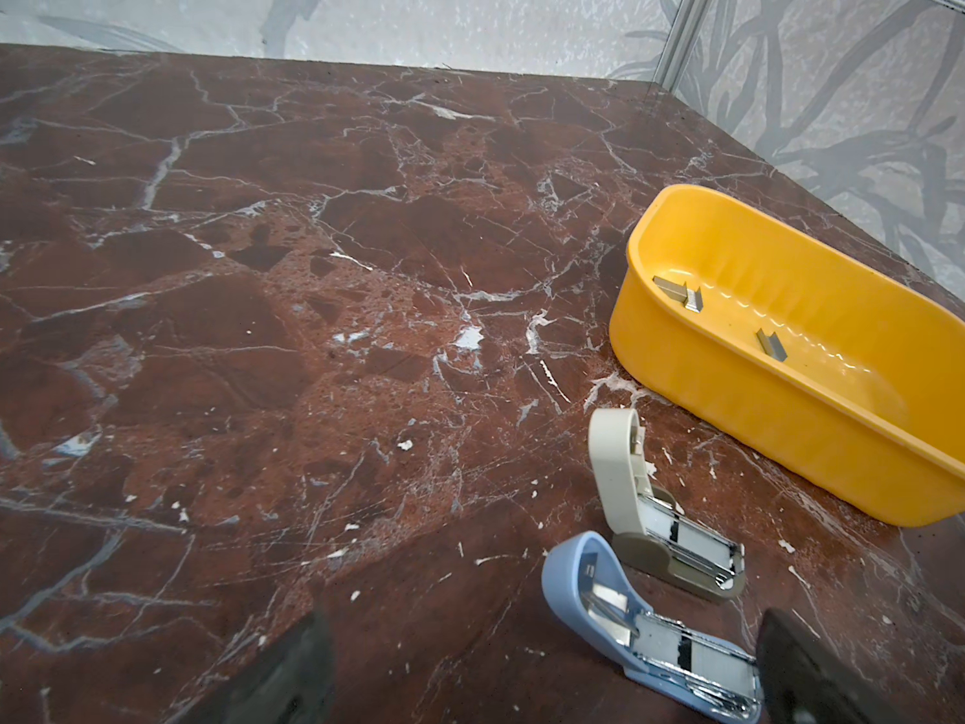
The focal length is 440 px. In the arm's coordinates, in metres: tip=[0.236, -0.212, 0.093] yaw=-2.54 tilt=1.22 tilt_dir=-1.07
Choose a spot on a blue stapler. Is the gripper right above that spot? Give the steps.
Blue stapler: pixel (652, 640)
Where the gripper would land: (479, 709)
Gap right in the image ≈ 0.063 m
Gap up in the image ≈ 0.020 m
Image right, in the arm's axes = (cos(yaw), sin(yaw)) = (cos(-2.54), sin(-2.54)) = (-0.824, -0.566)
Image up, in the arm's axes = (-sin(yaw), cos(yaw)) = (0.566, -0.824)
Move = gap right × image right + gap up × image up = 0.063 × (-0.824, -0.566) + 0.020 × (0.566, -0.824) = (-0.041, -0.052) m
Target = tip + move = (0.236, -0.212) + (-0.041, -0.052) = (0.195, -0.264) m
Distance to move = √((-0.041)² + (-0.052)²) = 0.066 m
Lined up (within 0.02 m)? 0.066 ≥ 0.02, so no
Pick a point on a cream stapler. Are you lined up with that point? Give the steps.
Cream stapler: pixel (658, 519)
Where the gripper would land: (479, 709)
Gap right in the image ≈ 0.072 m
Gap up in the image ≈ 0.066 m
Image right, in the arm's axes = (cos(yaw), sin(yaw)) = (cos(-2.54), sin(-2.54)) = (-0.824, -0.566)
Image up, in the arm's axes = (-sin(yaw), cos(yaw)) = (0.566, -0.824)
Move = gap right × image right + gap up × image up = 0.072 × (-0.824, -0.566) + 0.066 × (0.566, -0.824) = (-0.022, -0.095) m
Target = tip + move = (0.236, -0.212) + (-0.022, -0.095) = (0.214, -0.307) m
Distance to move = √((-0.022)² + (-0.095)²) = 0.098 m
Lined up (within 0.02 m)? 0.098 ≥ 0.02, so no
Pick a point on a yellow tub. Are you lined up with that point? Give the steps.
Yellow tub: pixel (799, 416)
Where the gripper would land: (479, 709)
Gap right in the image ≈ 0.149 m
Gap up in the image ≈ 0.115 m
Image right, in the arm's axes = (cos(yaw), sin(yaw)) = (cos(-2.54), sin(-2.54)) = (-0.824, -0.566)
Image up, in the arm's axes = (-sin(yaw), cos(yaw)) = (0.566, -0.824)
Move = gap right × image right + gap up × image up = 0.149 × (-0.824, -0.566) + 0.115 × (0.566, -0.824) = (-0.058, -0.179) m
Target = tip + move = (0.236, -0.212) + (-0.058, -0.179) = (0.178, -0.391) m
Distance to move = √((-0.058)² + (-0.179)²) = 0.188 m
Lined up (within 0.02 m)? 0.188 ≥ 0.02, so no
